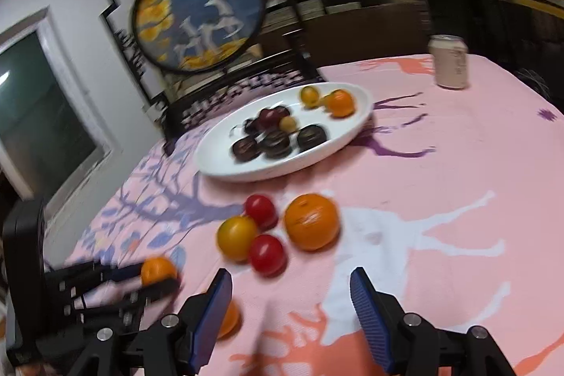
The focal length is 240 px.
**Question:** To touch the orange located at (x=312, y=222), would the camera have to travel farther than the drink can located at (x=451, y=61) is from it?
**Answer:** no

**Question:** If a vertical line swept across the image from right to left, which would it hit last: the orange located at (x=312, y=222) or the drink can located at (x=451, y=61)?
**Answer:** the orange

**Question:** Suppose two copies of the drink can located at (x=451, y=61) slid sideways at the same speed in opposite directions. Which way, right or left, is the one that exits the photo last going?
**Answer:** left

